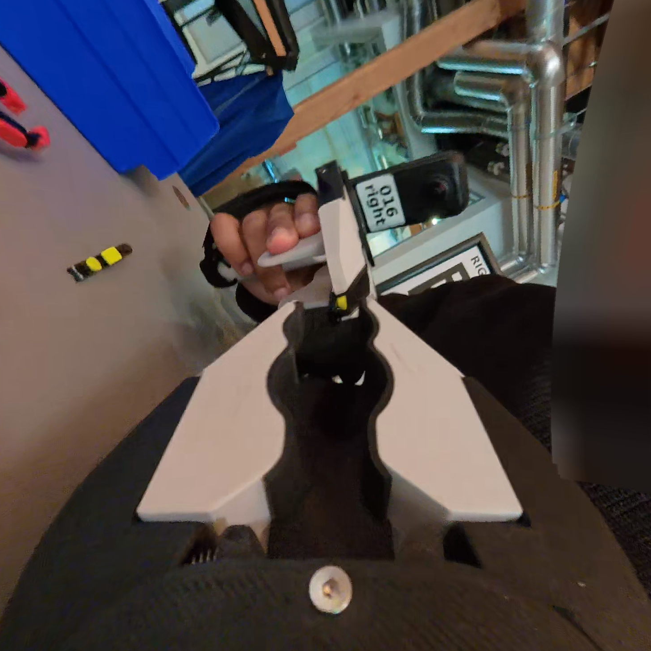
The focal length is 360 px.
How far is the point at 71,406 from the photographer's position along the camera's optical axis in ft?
0.502

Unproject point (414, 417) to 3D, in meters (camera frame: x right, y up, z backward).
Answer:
(0.021, -0.022, -0.082)

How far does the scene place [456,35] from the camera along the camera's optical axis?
100.31 inches

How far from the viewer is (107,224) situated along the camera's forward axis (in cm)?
26.6

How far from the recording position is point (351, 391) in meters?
0.370

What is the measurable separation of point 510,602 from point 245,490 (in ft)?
0.148

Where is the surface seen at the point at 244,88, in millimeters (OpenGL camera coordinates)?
(-343, 1011, -1624)

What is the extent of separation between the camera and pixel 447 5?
11.236 ft

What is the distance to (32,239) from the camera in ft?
0.615

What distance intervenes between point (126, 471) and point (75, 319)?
14.6cm

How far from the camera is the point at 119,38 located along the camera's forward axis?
0.891 feet

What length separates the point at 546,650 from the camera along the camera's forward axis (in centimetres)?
4.1

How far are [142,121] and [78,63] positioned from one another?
0.049 meters

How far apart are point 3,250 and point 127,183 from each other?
208 millimetres

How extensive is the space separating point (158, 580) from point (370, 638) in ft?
0.099

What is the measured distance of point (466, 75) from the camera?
2.842 metres

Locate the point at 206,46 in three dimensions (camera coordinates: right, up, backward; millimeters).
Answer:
(-1462, 3452, -4756)
